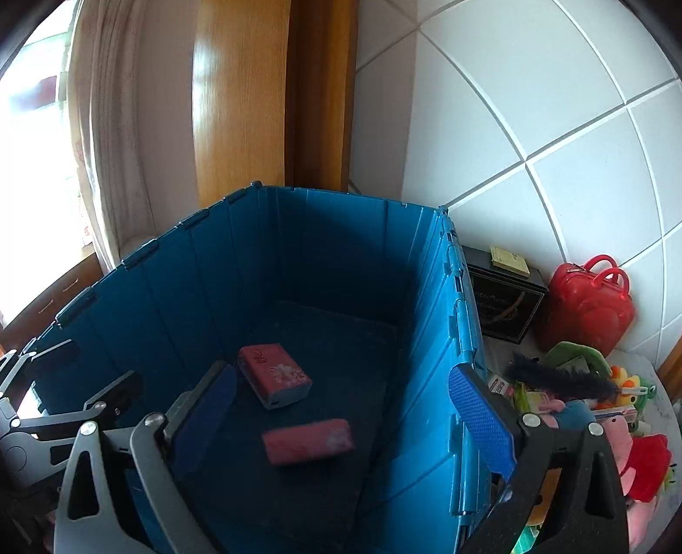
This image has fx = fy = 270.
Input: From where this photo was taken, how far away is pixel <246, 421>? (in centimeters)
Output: around 39.3 centimeters
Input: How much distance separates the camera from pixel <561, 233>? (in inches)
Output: around 20.4 inches
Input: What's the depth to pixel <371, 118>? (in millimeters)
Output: around 564 millimeters
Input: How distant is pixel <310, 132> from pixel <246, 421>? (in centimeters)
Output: around 59.7 centimeters
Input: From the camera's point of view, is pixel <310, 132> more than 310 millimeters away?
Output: yes
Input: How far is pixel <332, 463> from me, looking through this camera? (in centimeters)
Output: around 34.4 centimeters
